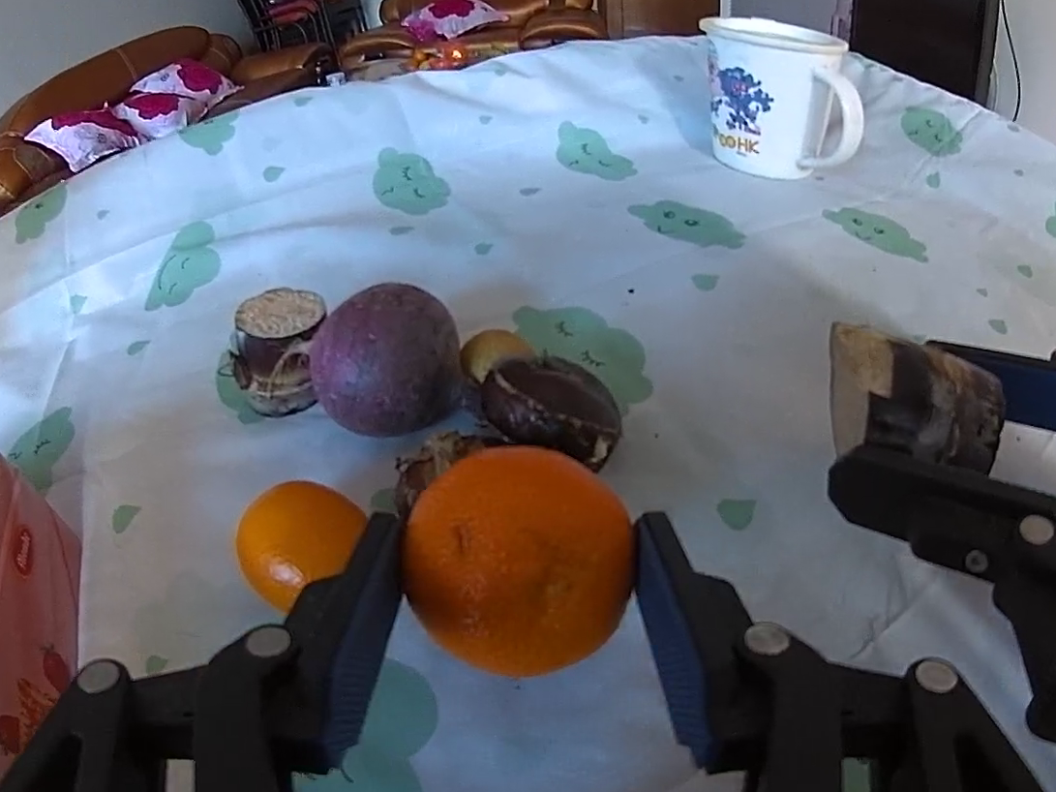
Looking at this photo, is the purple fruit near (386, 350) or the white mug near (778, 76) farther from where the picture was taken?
white mug
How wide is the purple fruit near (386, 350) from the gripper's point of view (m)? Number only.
0.046
